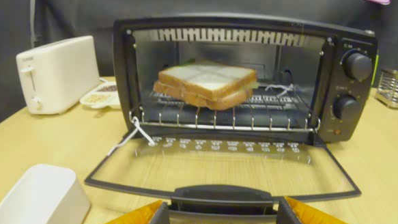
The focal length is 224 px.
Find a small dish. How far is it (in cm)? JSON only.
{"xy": [101, 95], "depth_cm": 44.7}
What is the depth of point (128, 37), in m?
0.23
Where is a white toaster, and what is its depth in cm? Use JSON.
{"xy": [57, 74], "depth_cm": 34.7}
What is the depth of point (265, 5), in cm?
60.9
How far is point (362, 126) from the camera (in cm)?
37.8
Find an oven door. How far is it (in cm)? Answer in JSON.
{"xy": [223, 168], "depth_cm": 25.4}
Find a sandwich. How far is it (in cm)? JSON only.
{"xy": [205, 84], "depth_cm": 25.6}
